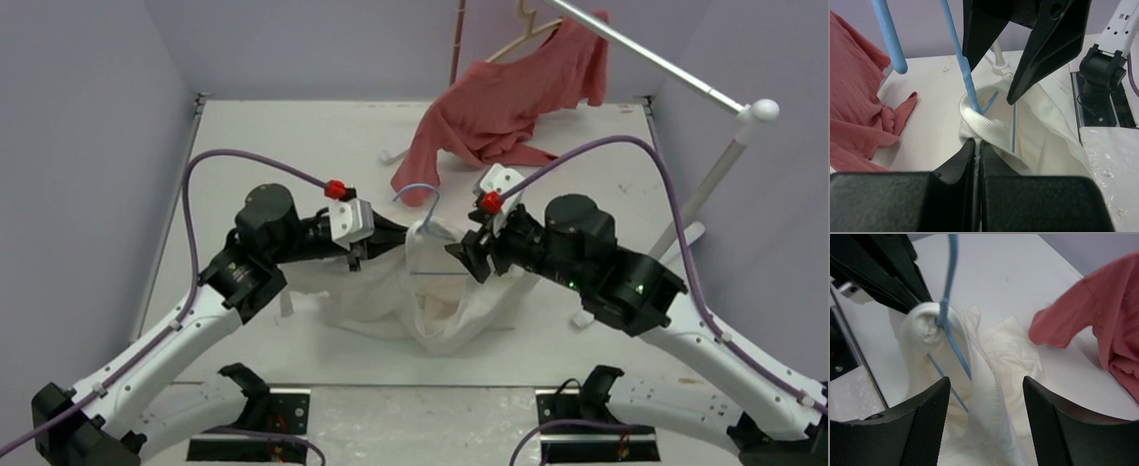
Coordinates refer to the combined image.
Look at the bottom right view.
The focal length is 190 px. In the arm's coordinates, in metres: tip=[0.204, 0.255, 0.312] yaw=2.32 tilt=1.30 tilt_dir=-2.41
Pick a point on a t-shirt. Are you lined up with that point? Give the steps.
T-shirt: at (991, 393)
Going straight down, the gripper lands at: (986, 376)
Offset right in the image ≈ 0.005 m
Offset up in the image ≈ -0.013 m
Image right, in the arm's axes = (cos(yaw), sin(yaw)) = (cos(2.32), sin(2.32)) = (-0.681, 0.732)
Image up, in the arm's axes = (-sin(yaw), cos(yaw)) = (-0.732, -0.681)
Move = offset right × image right + offset up × image up = 0.005 × (-0.681, 0.732) + (-0.013) × (-0.732, -0.681) = (0.006, 0.013) m
Target = tip + move = (0.204, 0.255) + (0.006, 0.013) = (0.210, 0.268) m
Length of the move = √(0.006² + 0.013²) = 0.014 m
Lined up (within 0.02 m)? 0.014 < 0.02, so yes
